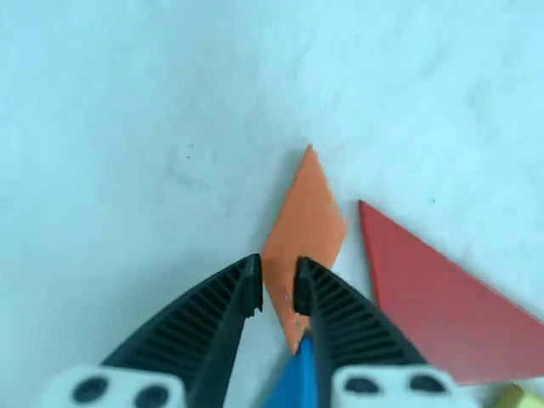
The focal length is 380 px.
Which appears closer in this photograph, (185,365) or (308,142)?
(185,365)

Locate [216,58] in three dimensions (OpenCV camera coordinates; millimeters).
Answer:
(-25, -56, 148)

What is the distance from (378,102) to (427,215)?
4.5 cm

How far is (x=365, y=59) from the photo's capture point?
0.14 metres

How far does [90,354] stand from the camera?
162mm

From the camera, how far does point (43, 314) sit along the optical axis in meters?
0.16

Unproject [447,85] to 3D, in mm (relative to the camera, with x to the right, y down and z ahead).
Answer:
(60, -43, 138)

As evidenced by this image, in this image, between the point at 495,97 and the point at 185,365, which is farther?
the point at 495,97

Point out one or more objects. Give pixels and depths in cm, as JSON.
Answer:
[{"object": "orange parallelogram", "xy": [306, 213], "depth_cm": 14.6}, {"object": "red triangle", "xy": [433, 297], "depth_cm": 13.5}]

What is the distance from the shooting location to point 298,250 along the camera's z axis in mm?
147

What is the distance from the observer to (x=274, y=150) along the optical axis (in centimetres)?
14.7

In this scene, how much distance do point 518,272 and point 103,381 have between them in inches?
5.33

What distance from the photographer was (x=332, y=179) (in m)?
0.14

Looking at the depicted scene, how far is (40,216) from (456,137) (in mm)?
169

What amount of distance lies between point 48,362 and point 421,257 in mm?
160

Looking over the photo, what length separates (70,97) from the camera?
0.16 m

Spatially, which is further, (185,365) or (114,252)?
(114,252)

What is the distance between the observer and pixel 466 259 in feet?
0.46
